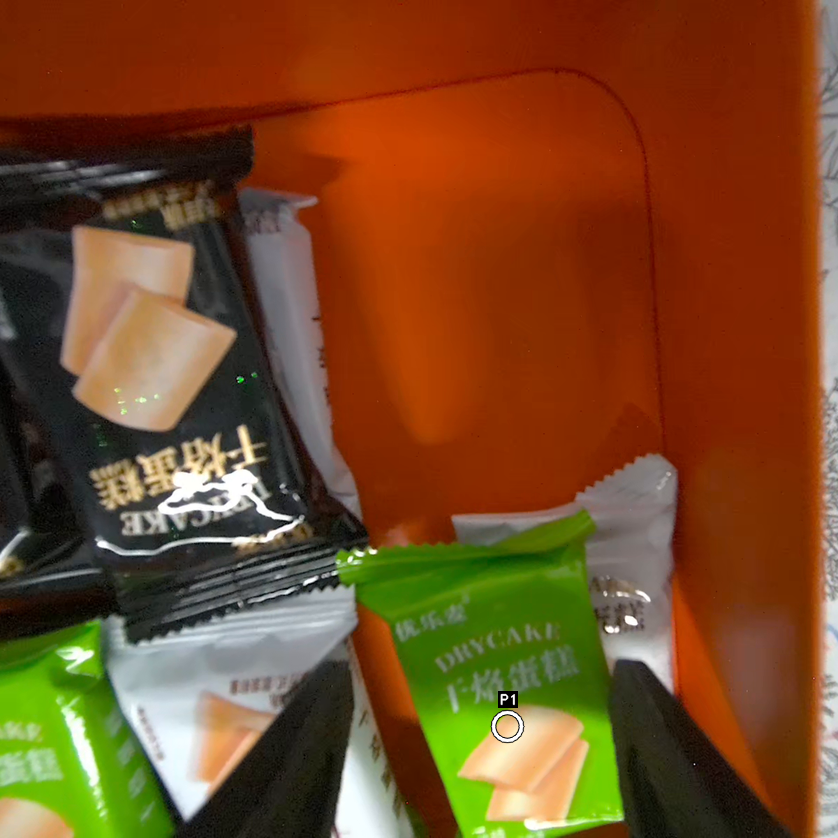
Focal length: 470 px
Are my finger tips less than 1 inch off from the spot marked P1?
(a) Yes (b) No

a

